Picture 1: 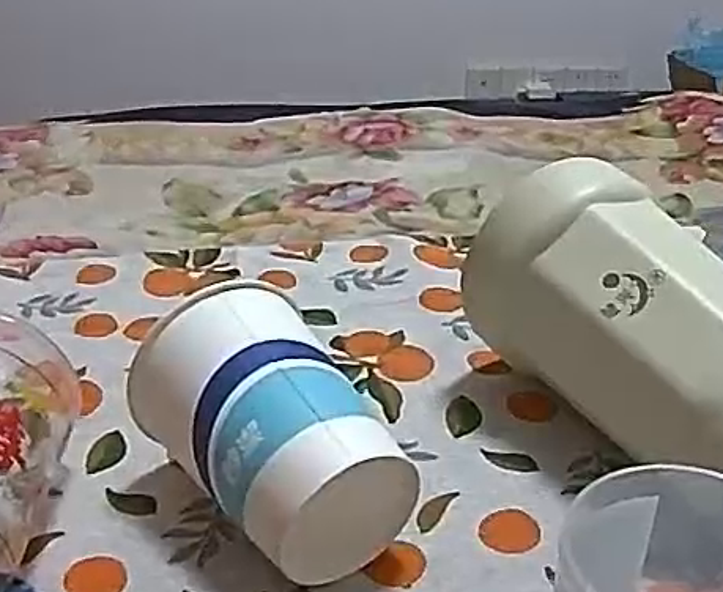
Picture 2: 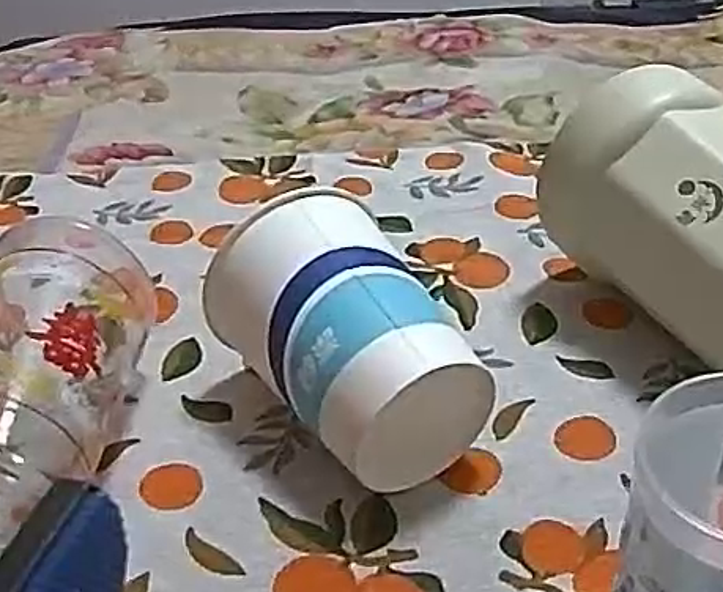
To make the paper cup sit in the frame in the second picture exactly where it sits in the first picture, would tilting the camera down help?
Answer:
no
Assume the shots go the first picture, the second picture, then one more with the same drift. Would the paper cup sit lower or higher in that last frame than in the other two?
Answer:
higher
